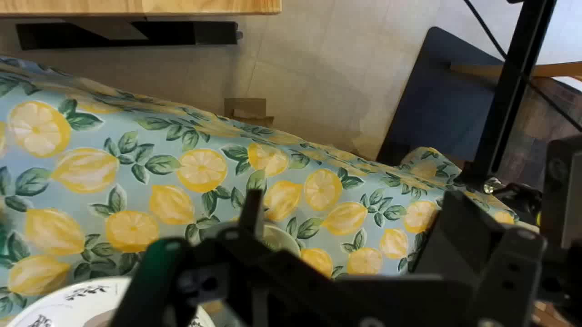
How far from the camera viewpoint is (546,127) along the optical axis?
1.268 meters

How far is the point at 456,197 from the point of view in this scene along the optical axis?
0.483ft

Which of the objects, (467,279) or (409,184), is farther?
(467,279)

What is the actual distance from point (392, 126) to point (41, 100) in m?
1.351

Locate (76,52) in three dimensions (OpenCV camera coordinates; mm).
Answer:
(-715, -371, 1106)

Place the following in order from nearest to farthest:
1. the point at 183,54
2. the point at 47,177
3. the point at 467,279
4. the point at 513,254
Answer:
the point at 513,254
the point at 47,177
the point at 467,279
the point at 183,54

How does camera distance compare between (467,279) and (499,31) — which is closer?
(467,279)

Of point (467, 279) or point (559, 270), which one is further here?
point (467, 279)

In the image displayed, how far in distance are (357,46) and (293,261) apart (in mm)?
1425

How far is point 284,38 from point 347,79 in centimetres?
31.8

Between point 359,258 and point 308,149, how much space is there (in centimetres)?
24.8

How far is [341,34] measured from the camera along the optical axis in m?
1.359

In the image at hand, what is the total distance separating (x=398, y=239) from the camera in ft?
2.286

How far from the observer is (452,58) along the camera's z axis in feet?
5.035

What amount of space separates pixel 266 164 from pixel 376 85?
1.037 m

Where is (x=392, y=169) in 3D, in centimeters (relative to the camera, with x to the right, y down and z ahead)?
(23.6, 1.2, 78.9)

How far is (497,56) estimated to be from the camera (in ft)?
5.235

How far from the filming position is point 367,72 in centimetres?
143.8

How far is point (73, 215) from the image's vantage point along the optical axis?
0.518 meters

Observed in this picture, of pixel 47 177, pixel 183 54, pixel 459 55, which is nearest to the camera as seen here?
pixel 47 177

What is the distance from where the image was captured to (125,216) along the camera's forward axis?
21.23 inches

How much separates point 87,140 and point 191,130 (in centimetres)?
15.0

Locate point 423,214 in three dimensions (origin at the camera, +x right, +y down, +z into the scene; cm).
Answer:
(27.4, 10.5, 69.7)
